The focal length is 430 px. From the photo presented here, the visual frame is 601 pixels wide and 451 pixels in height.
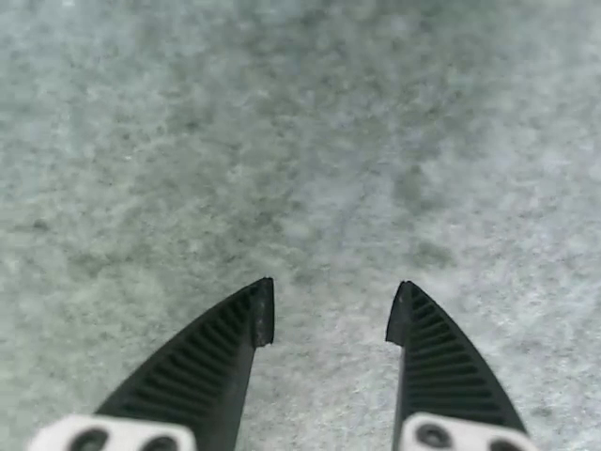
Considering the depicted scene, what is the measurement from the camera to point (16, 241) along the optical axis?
151 millimetres

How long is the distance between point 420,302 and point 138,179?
9.4 centimetres

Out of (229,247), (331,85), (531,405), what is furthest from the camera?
(531,405)

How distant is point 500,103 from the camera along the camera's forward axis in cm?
11.9

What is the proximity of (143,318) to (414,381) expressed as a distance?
112 mm

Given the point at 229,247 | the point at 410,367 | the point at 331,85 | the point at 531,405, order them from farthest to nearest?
the point at 531,405
the point at 229,247
the point at 331,85
the point at 410,367

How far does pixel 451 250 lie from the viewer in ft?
0.47

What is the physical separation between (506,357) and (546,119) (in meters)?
0.09

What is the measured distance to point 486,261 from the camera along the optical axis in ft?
0.47

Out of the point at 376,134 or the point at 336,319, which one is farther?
the point at 336,319

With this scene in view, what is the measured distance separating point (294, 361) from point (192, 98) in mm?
108

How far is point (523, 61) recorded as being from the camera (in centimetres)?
11.4

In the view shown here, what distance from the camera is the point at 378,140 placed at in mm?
126

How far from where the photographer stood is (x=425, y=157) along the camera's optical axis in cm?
12.8

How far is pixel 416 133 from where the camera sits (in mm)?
124

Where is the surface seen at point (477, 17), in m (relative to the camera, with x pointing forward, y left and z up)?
(0.110, -0.046, 0.052)

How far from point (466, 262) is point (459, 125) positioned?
0.05 metres

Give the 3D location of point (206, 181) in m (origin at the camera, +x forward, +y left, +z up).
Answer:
(0.136, 0.029, 0.013)

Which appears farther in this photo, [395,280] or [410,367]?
[395,280]

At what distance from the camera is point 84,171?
0.14 metres

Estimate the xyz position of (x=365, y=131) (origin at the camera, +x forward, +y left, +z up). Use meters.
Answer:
(0.125, -0.020, 0.026)

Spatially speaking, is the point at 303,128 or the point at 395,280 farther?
the point at 395,280

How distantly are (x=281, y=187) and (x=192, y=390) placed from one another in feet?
0.22
